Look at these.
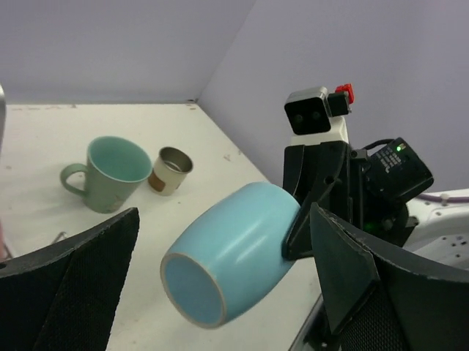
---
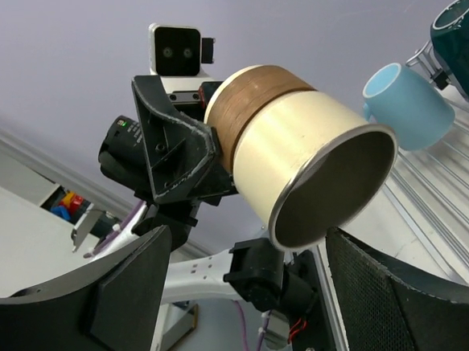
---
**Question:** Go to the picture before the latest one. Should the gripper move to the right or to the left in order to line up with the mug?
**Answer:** Left.

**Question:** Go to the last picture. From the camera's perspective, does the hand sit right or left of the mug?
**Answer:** Left.

